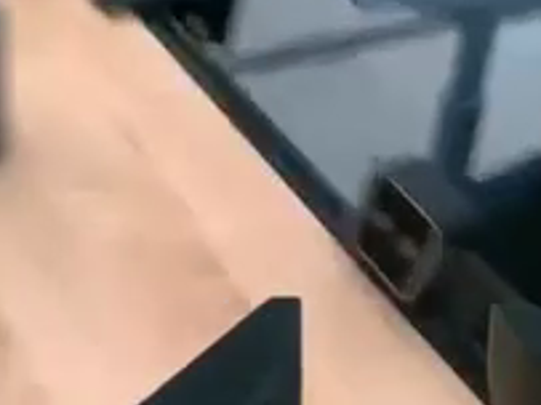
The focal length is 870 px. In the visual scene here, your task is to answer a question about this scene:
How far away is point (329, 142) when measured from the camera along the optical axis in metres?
1.69

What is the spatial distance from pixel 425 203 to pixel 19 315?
0.543ft

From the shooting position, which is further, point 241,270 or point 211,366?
point 241,270

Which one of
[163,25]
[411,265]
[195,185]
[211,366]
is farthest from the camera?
[163,25]

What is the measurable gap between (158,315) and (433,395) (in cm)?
11.5

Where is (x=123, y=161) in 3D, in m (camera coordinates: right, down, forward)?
(-0.069, -0.020, 0.415)

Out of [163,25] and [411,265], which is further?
[163,25]

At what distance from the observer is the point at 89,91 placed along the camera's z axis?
449mm

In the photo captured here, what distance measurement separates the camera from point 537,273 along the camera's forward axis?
731 mm

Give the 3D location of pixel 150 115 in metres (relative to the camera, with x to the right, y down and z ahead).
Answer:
(-0.060, -0.044, 0.443)

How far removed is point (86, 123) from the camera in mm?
429

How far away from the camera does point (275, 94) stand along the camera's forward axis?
1.78 m

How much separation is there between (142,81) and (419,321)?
19.9 cm

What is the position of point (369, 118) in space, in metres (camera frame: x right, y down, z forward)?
(0.206, -0.173, 1.773)

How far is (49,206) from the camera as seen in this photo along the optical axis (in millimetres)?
386

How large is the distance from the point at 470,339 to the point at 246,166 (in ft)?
0.46

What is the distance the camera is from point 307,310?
0.37m

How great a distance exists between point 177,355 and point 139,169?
109 millimetres

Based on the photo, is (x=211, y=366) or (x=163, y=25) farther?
(x=163, y=25)

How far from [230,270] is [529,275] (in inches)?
16.76

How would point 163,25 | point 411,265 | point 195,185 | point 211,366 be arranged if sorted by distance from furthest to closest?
point 163,25 > point 195,185 > point 411,265 > point 211,366

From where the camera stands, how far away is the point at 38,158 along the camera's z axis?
15.97 inches

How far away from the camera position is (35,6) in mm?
494
